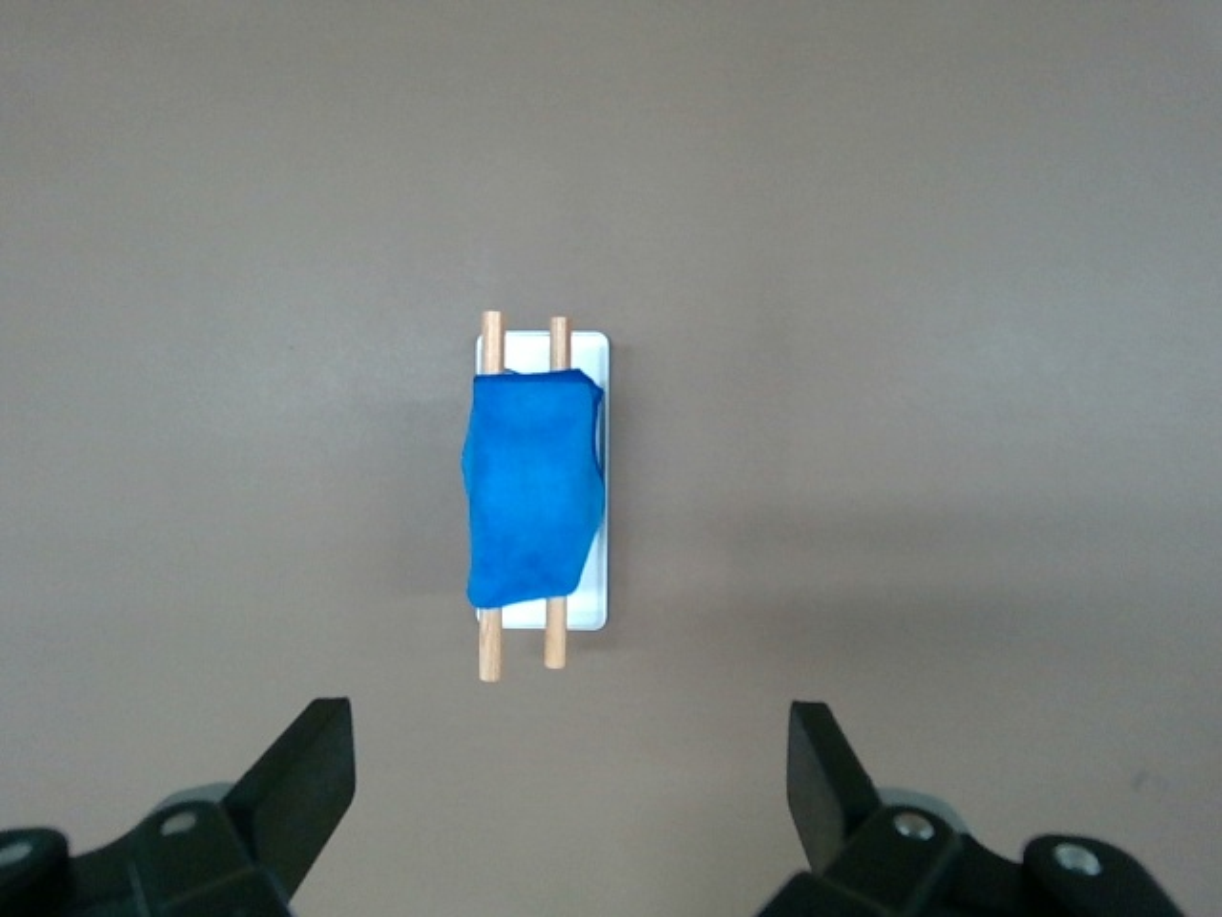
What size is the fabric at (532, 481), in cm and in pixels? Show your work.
Real size ≈ 14.6 cm
Endpoints: (531, 375), (535, 599)
Apparent size = √((535 − 531)² + (599 − 375)²) = 224 px
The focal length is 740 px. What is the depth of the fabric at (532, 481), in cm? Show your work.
Distance = focal length × real size ÷ apparent size = 740 × 14.6 ÷ 224 = 48.2 cm
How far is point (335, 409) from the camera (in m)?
0.611
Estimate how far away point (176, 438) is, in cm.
61.4
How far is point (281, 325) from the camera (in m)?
0.609
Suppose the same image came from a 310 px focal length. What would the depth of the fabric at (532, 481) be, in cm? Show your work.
Distance = focal length × real size ÷ apparent size = 310 × 14.6 ÷ 224 = 20.2 cm
